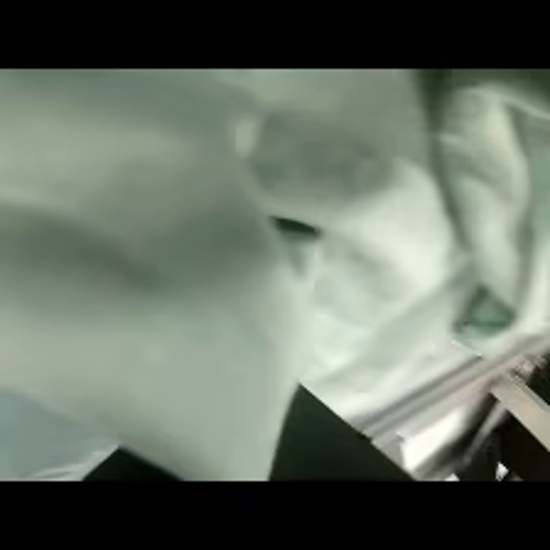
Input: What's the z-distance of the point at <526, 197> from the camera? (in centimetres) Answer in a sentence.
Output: The camera is separated from the point at <526, 197> by 32.2 cm.
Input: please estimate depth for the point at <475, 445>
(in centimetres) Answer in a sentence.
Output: The depth of the point at <475, 445> is 55.4 cm.
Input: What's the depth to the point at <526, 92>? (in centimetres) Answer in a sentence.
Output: From the viewpoint of this photo, the point at <526, 92> is 26.6 cm away.
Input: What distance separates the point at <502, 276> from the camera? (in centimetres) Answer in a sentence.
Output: The range from the camera to the point at <502, 276> is 33.6 cm.
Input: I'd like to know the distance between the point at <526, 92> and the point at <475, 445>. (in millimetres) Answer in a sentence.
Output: A straight line from the point at <526, 92> to the point at <475, 445> would be 383 mm long.
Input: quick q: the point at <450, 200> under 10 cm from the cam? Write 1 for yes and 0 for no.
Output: 0
